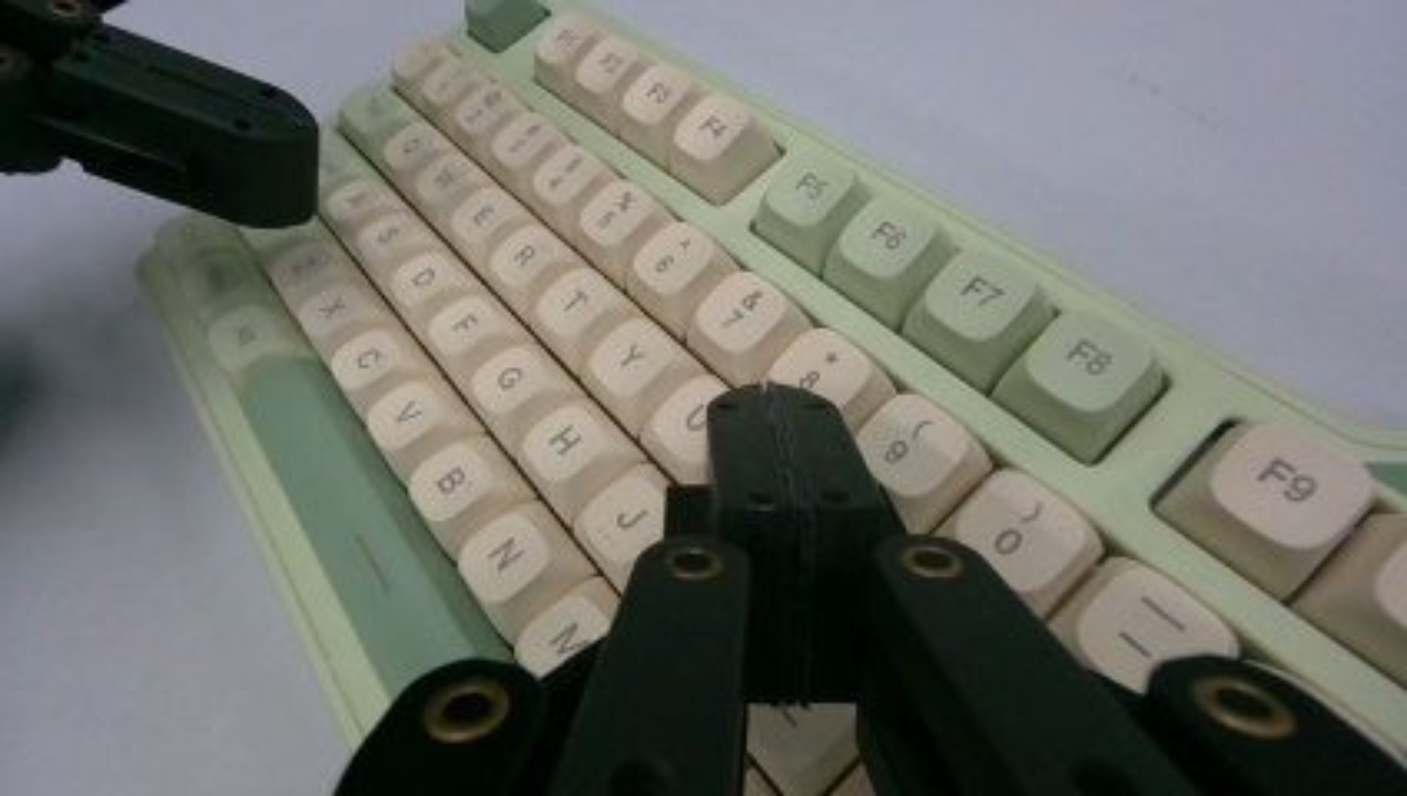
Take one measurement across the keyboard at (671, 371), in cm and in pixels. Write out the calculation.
Real size ≈ 21.4 cm
Edge pixels: (179, 367), (1258, 377)
Apparent size = sqrt((1258 - 179)^2 + (377 - 367)^2) = 1079 px
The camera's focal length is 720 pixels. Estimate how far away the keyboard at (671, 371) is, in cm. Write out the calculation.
Depth = focal length * real size / apparent size = 720 * 21.4 / 1079 = 14.3 cm
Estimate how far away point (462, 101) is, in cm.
18.4
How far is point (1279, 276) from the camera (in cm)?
14.9
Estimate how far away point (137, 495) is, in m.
0.178
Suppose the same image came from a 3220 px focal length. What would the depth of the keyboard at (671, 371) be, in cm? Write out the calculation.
Depth = focal length * real size / apparent size = 3220 * 21.4 / 1079 = 63.9 cm
